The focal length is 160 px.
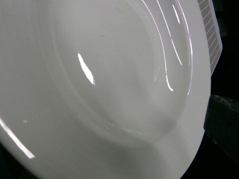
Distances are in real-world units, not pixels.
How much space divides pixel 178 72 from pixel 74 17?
0.111 metres

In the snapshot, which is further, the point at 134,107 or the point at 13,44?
the point at 134,107

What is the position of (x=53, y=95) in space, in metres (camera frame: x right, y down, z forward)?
(-0.030, 0.003, 0.072)

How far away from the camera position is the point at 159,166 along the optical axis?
108 millimetres

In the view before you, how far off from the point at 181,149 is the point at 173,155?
0.012 meters

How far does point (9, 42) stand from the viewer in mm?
58

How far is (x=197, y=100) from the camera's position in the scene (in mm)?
160

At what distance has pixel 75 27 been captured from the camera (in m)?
0.104

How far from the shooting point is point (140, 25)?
15.1cm

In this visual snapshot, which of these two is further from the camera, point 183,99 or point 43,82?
point 183,99

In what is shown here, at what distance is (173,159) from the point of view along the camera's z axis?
0.119m

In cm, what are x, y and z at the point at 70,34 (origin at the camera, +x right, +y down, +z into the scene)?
(-3.1, -3.5, 10.1)

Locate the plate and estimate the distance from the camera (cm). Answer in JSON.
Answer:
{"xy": [101, 74], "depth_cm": 11.6}

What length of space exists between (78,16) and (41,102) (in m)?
0.069

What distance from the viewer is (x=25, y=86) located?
6.1 cm

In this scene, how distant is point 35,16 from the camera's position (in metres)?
0.070

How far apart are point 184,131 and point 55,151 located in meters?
0.111

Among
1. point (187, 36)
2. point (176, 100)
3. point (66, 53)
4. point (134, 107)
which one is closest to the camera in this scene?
point (66, 53)
